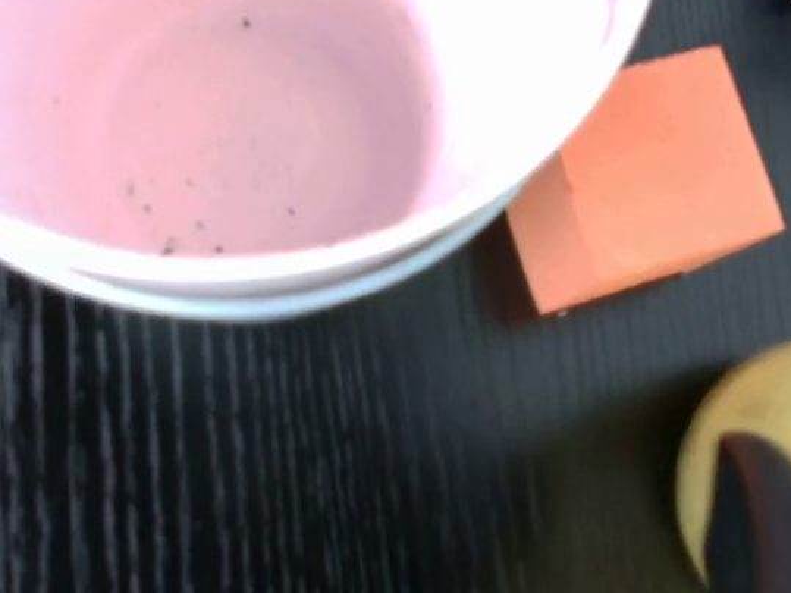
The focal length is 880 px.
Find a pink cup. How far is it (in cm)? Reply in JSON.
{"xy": [264, 109], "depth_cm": 15.4}
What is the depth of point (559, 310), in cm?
16.9
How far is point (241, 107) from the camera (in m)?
0.153
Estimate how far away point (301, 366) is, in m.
0.161
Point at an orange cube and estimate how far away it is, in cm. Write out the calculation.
Location: (646, 181)
Endpoints: (507, 223), (753, 134)
Size in the image = sqrt((753 - 507)**2 + (223 - 134)**2) = 262 px
Real size ~ 4.6 cm
Depth = focal length * real size / size in the image = 880 * 4.6 / 262 = 15.5 cm
